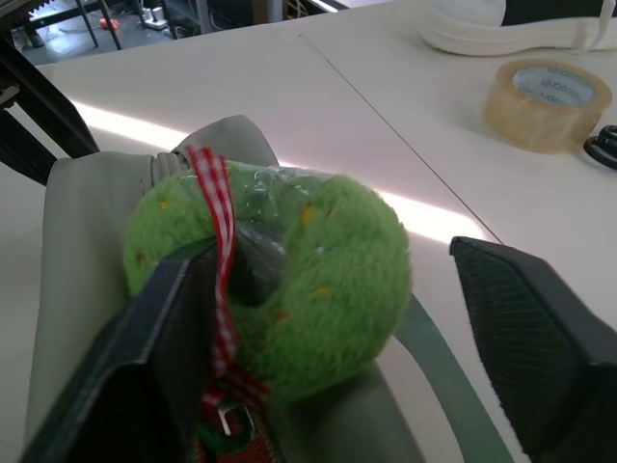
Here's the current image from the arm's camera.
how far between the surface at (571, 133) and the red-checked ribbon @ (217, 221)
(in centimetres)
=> 38.4cm.
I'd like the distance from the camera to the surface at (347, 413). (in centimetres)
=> 9.5cm.
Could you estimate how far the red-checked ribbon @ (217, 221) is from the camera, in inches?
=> 3.6in.
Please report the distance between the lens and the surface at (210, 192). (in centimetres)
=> 9.5cm.
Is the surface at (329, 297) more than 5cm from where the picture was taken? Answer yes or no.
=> Yes.
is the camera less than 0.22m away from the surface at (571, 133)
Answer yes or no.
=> No.
